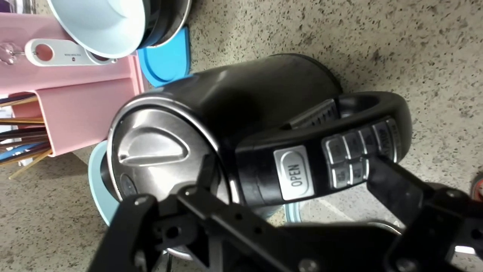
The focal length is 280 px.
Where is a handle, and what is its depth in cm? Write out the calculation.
Pixel: (69, 53)
Endpoints: (70, 40), (70, 65)
Span in the image = 65 - 40 = 25 px
Physical span ≈ 3.4 cm
Depth = focal length · physical span / span in the image = 280 · 3.4 / 25 = 38.1 cm
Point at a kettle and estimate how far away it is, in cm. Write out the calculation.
Pixel: (262, 113)
Endpoints: (106, 171), (407, 106)
Span in the image = √((407 - 106)² + (171 - 106)²) = 308 px
Physical span ≈ 22.5 cm
Depth = focal length · physical span / span in the image = 280 · 22.5 / 308 = 20.5 cm
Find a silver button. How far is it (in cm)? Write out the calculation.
Pixel: (334, 144)
Endpoints: (331, 138), (340, 162)
Span in the image = √((340 - 331)² + (162 - 138)²) = 26 px
Physical span ≈ 1.3 cm
Depth = focal length · physical span / span in the image = 280 · 1.3 / 26 = 14.0 cm
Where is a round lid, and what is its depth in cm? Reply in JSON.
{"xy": [160, 147], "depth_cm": 18.0}
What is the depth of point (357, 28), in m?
0.32
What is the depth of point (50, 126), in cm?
39.0
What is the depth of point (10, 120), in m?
0.38
